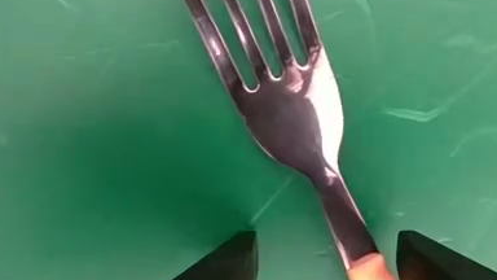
Question: As seen by the hand camera, should the hand move up or down to line up on the cream-handled fork @ (313,134)? Reply in plain English.
Answer: Shift up, then it points at the cream-handled fork @ (313,134).

Question: What distance is the cream-handled fork @ (313,134) from the camera at? (in centimeters) Reply in plain English.
Answer: 10.5 cm from the camera.

Question: The cream-handled fork @ (313,134) sideways from the fingers: how far? (in centimeters) Reply in plain English.
Answer: For the cream-handled fork @ (313,134): 0.3 cm to the left.

